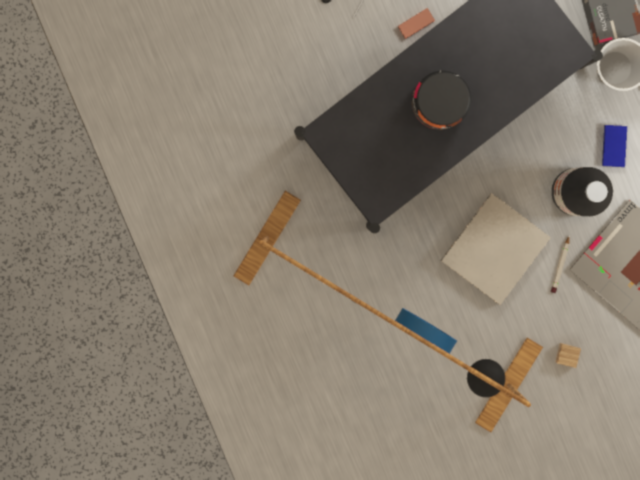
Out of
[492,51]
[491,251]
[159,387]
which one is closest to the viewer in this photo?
[492,51]

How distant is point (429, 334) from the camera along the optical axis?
345.6cm

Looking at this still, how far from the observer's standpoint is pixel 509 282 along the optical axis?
3764mm

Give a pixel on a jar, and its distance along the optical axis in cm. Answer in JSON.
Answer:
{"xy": [441, 100], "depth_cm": 342.3}

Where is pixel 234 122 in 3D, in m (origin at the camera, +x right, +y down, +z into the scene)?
(-0.136, -0.187, 3.789)

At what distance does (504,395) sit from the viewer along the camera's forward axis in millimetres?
3786

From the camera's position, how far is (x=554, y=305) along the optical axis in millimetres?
3795

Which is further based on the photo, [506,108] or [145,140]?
[145,140]

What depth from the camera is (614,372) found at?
379.7 centimetres

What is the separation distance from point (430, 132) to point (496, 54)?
152mm

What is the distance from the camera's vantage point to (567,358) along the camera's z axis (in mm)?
3765

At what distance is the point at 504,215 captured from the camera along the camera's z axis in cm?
376.1

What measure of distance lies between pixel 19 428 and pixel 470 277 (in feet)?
4.003

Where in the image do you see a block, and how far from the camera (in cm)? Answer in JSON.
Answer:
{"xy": [416, 23], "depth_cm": 376.5}

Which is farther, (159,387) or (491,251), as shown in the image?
(159,387)

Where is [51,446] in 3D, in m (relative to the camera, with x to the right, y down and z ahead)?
(-0.521, 0.401, 4.613)

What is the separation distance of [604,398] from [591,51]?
598 mm

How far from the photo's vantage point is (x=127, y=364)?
4610mm

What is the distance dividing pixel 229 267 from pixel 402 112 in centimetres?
43.9
